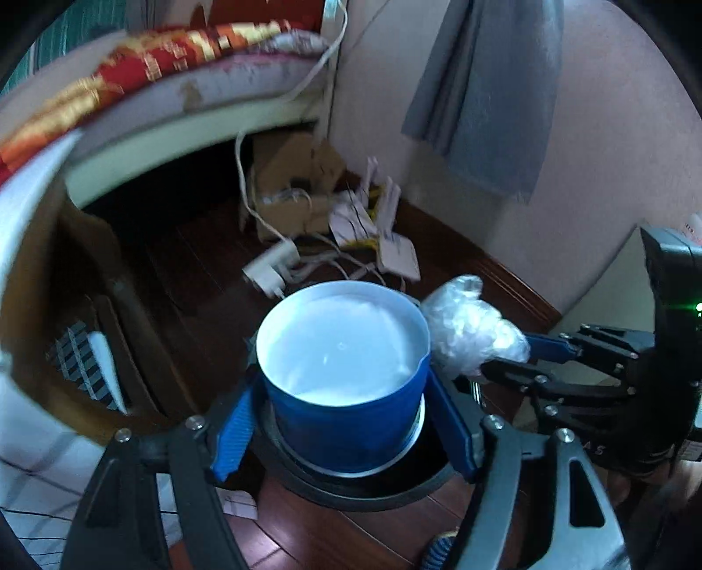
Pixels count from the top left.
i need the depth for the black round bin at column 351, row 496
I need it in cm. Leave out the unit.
17.8
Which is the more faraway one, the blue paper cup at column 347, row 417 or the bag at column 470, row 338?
bag
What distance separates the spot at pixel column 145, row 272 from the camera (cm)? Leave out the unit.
58.8
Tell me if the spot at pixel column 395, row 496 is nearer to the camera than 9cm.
no
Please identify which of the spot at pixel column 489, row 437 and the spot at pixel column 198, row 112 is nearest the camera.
spot at pixel column 489, row 437
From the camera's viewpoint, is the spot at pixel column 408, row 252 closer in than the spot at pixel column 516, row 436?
no
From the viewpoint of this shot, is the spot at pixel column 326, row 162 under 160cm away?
yes
